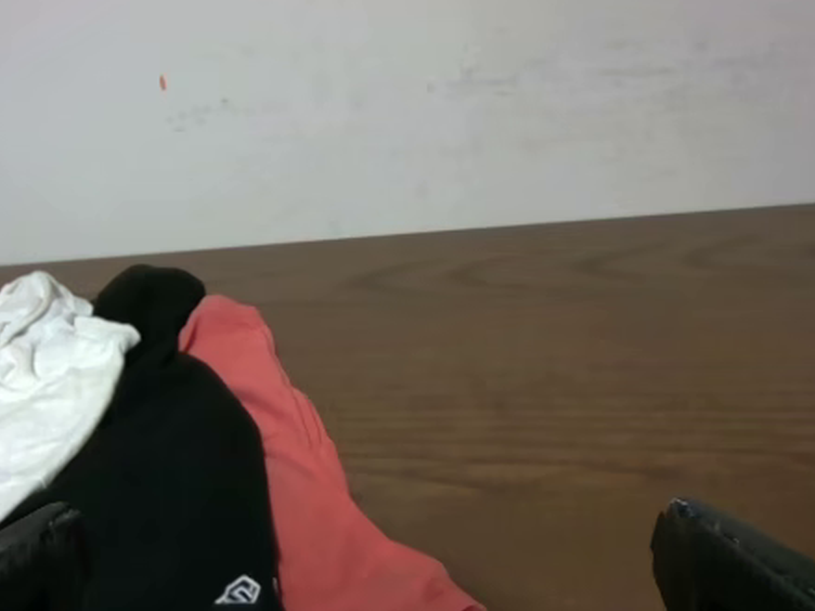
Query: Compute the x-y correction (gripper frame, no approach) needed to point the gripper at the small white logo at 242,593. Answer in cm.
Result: left by 5.5 cm, then down by 14.6 cm
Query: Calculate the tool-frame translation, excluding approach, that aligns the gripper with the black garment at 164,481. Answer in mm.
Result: left by 109 mm, then down by 144 mm
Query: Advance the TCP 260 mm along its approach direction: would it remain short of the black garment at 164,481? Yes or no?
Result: no
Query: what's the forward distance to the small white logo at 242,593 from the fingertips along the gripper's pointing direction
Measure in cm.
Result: roughly 10.7 cm
